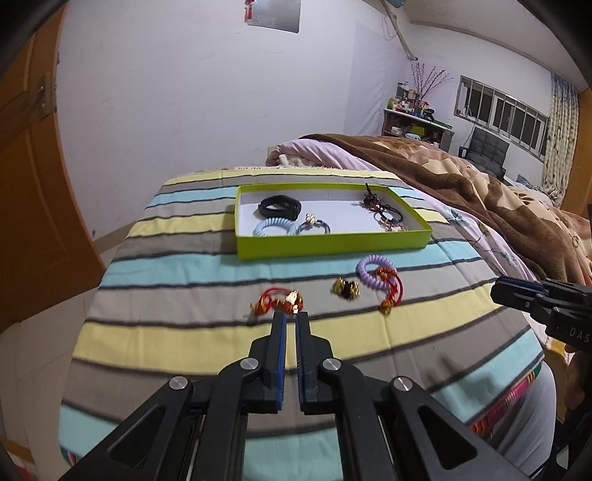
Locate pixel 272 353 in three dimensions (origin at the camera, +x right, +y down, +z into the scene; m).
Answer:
(-0.009, 0.045, 0.084)

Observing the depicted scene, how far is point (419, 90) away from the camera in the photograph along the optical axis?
2.00 m

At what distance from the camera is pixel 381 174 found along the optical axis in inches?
22.34

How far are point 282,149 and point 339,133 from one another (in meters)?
1.32

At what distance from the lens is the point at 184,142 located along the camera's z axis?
1.11m

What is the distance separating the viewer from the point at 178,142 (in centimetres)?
108.7

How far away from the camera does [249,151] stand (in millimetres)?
1424

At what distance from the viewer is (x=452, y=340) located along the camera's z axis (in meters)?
0.19

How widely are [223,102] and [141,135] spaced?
50.3 centimetres

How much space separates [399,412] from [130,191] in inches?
55.28

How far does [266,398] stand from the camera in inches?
2.44

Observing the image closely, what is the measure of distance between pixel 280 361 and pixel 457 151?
2851 mm

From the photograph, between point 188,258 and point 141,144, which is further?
point 141,144

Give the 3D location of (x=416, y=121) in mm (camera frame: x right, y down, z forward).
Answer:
(1354, -1369, 2090)

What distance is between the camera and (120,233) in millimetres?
1039

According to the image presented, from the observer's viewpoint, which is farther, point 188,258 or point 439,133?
point 439,133

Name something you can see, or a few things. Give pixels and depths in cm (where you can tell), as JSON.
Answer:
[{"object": "pale blue spiral tie", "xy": [274, 227]}, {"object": "striped bedspread", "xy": [183, 334], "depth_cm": 18.1}, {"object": "black band", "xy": [279, 206]}, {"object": "shallow lime-green cardboard tray", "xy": [333, 244], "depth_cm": 27.7}, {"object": "small gold-and-black trinket", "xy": [346, 288], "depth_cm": 23.7}, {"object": "lilac spiral hair tie", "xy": [376, 270]}]

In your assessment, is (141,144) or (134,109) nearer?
(134,109)
